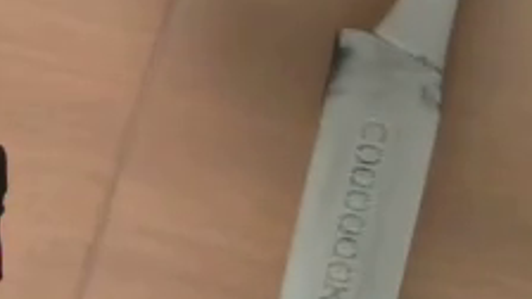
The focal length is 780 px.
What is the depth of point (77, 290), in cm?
30.8
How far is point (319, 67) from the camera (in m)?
0.32
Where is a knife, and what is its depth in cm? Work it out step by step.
Pixel: (383, 214)
Edge pixels: (324, 108), (435, 134)
Span in the image = √((435 - 324)² + (134 - 108)²) = 114 px
True span ≈ 4.3 cm
Depth = focal length · true span / span in the image = 780 · 4.3 / 114 = 29.4 cm
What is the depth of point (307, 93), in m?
0.32
